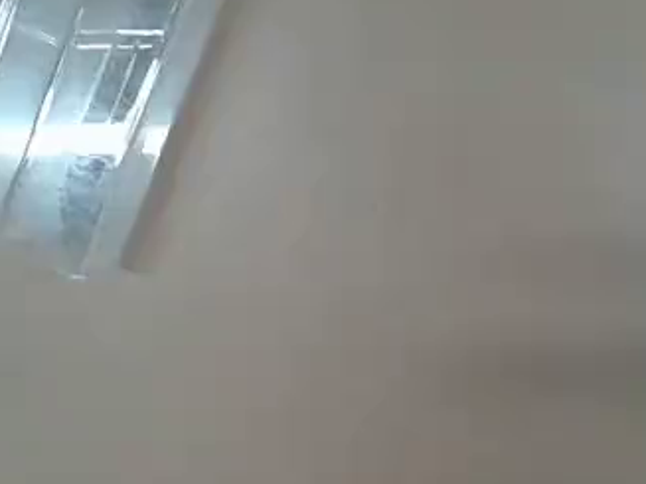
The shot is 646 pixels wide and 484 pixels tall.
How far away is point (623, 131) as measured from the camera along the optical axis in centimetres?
57.0

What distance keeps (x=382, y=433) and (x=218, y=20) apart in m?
0.342

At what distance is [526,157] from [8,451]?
477 millimetres

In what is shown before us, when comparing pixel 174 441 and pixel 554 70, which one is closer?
pixel 554 70

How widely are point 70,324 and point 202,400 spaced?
0.120 m

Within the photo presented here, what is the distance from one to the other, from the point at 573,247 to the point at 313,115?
224 millimetres

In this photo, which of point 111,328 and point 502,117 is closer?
point 502,117

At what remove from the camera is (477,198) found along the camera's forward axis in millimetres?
583

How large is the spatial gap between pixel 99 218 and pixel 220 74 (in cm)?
14.5

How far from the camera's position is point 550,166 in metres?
0.577

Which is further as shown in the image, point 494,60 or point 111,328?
point 111,328

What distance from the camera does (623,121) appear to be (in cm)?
56.9

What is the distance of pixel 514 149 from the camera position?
578 millimetres

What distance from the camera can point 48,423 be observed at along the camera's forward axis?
0.628m

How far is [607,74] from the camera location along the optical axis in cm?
56.8

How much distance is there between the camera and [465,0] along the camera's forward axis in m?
0.575

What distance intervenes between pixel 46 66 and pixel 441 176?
30.8cm

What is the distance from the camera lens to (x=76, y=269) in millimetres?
616

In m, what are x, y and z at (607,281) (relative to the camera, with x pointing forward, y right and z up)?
(0.578, 0.220, -0.030)

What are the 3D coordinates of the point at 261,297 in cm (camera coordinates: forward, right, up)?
(60.4, -4.7, -4.4)

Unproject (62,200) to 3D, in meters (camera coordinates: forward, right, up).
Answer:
(0.610, -0.200, 0.031)
